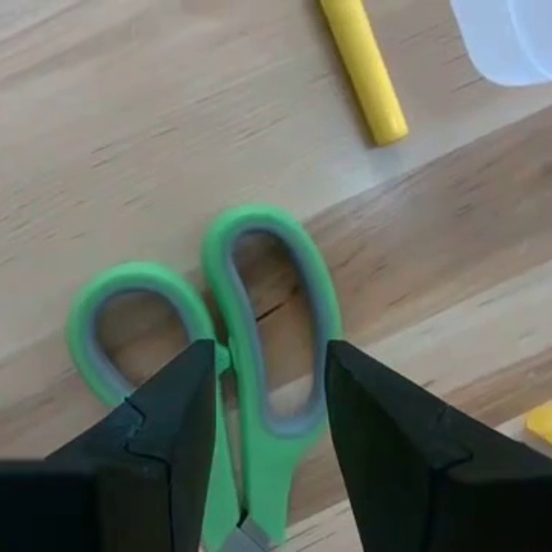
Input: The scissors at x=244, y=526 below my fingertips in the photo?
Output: Yes.
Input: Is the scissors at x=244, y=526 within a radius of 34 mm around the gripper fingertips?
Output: No.
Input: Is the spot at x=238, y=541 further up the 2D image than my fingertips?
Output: No.
